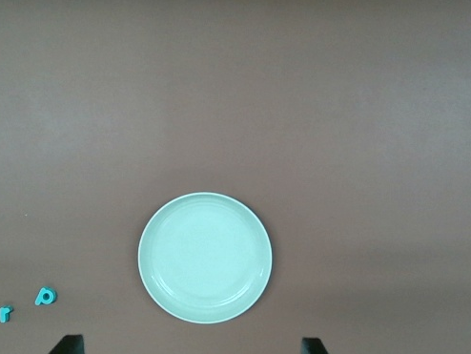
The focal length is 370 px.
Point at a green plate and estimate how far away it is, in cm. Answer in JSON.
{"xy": [204, 250], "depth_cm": 56.3}
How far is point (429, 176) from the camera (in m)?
0.55
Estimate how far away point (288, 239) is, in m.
0.56
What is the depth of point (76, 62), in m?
0.55
